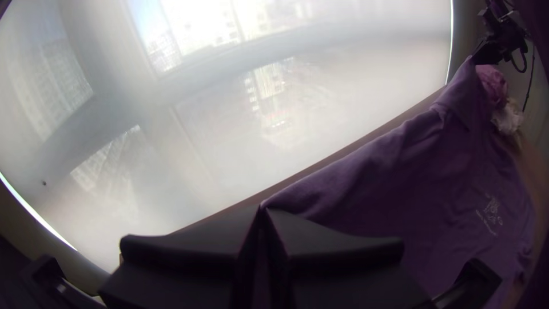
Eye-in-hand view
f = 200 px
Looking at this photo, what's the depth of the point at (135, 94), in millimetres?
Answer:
Approximately 301 millimetres.
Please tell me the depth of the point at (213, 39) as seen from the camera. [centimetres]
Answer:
Somewhere near 30.3 centimetres.
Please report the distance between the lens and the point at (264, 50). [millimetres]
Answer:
Close to 344 millimetres.
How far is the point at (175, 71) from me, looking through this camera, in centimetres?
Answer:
Around 31.0 centimetres.
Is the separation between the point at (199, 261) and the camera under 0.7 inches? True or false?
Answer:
false
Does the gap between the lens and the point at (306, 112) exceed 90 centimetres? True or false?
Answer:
false
